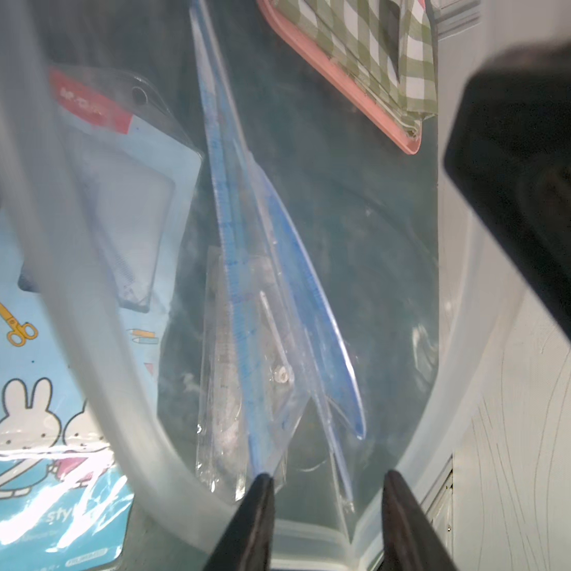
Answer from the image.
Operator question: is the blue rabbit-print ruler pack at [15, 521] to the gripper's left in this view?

yes

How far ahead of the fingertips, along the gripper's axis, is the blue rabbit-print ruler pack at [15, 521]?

~3.0cm

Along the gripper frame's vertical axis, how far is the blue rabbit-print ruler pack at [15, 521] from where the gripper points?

5.7cm down

